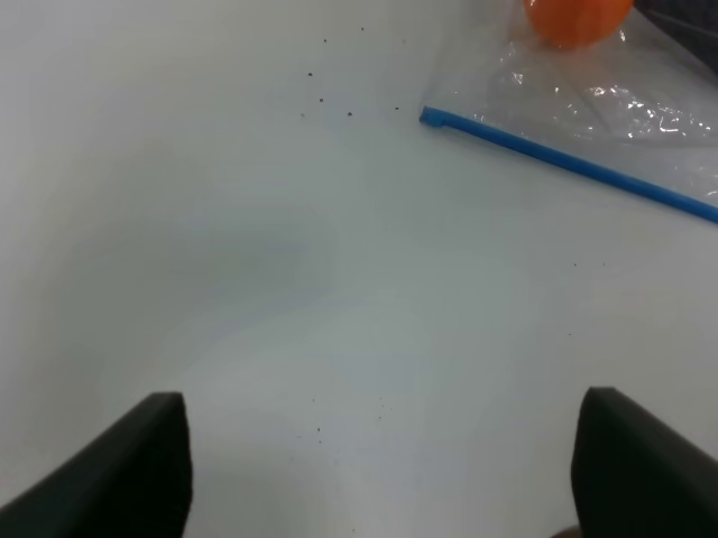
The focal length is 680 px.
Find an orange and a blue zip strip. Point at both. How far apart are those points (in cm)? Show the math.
Orange: at (569, 22), depth ≈ 37.7 cm
Blue zip strip: at (432, 117), depth ≈ 36.9 cm
Difference in the image plane ≈ 9.2 cm
Depth difference = 37.7 - 36.9 = 0.8 cm
Straight-line distance = √(difference in the image plane² + depth difference²) = √(9.2² + 0.8²) = 9.2 cm
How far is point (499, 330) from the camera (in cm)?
35.2
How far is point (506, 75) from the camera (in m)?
0.38
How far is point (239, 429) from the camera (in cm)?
31.9
